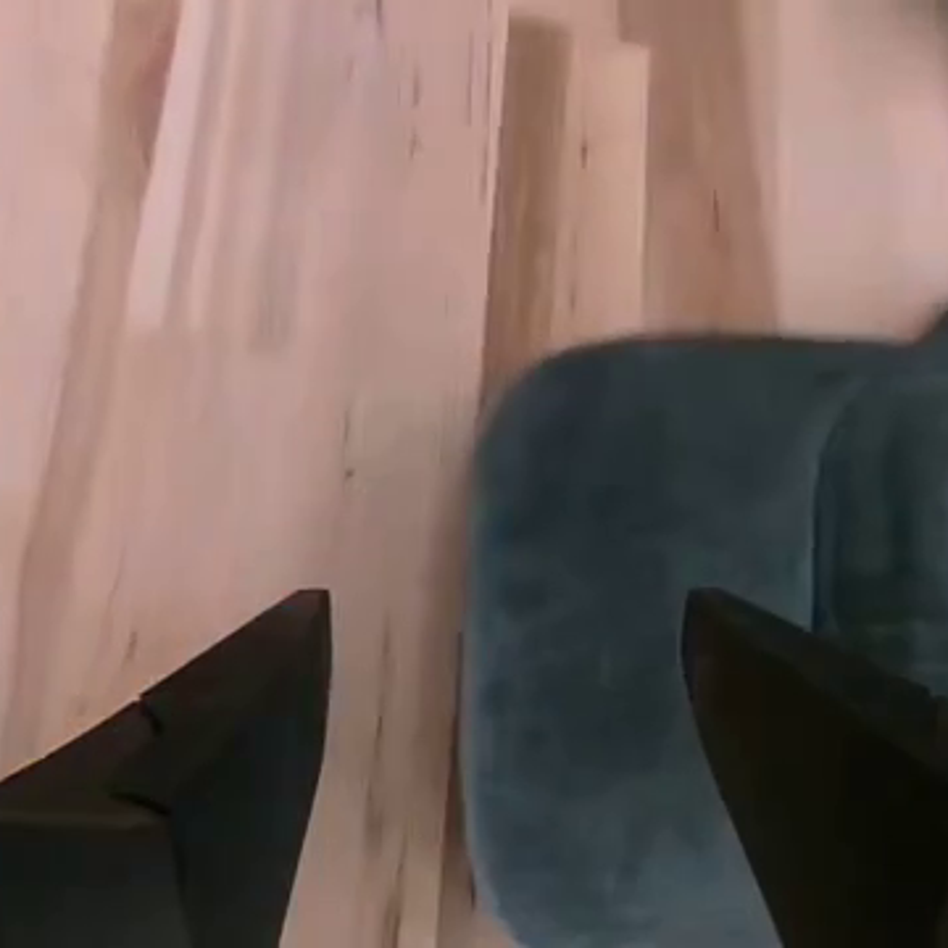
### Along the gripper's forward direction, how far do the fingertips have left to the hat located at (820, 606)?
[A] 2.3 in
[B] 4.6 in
A

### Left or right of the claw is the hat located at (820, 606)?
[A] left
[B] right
B

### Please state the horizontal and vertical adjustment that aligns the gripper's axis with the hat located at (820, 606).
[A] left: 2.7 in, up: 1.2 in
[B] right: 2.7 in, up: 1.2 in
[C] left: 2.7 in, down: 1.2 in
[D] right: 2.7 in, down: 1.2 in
D

